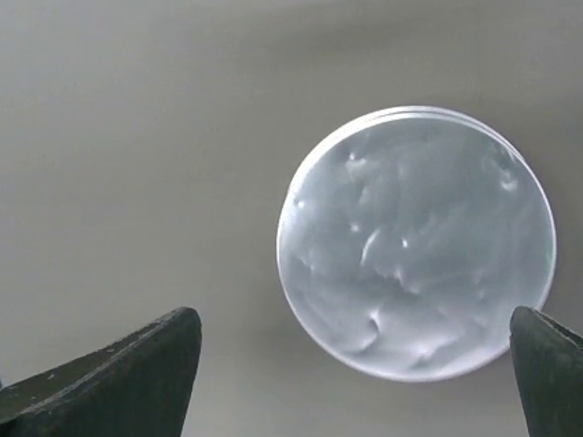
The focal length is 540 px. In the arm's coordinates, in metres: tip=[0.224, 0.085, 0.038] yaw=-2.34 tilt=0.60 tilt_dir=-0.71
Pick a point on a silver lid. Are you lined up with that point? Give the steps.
Silver lid: pixel (417, 235)
Spot straight below the gripper: (356, 300)
Offset right in the image ≈ 0.017 m
Offset up in the image ≈ 0.021 m
Image right, in the arm's axes = (cos(yaw), sin(yaw)) = (cos(-2.34), sin(-2.34)) = (-0.696, -0.718)
Image up, in the arm's axes = (-sin(yaw), cos(yaw)) = (0.718, -0.696)
Move = offset right × image right + offset up × image up = 0.017 × (-0.696, -0.718) + 0.021 × (0.718, -0.696) = (0.003, -0.027) m
Goal = tip + move = (0.224, 0.085) + (0.003, -0.027) = (0.227, 0.058) m
Distance to move = √(0.003² + (-0.027)²) = 0.027 m
Lined up (within 0.02 m)? 0.027 ≥ 0.02, so no
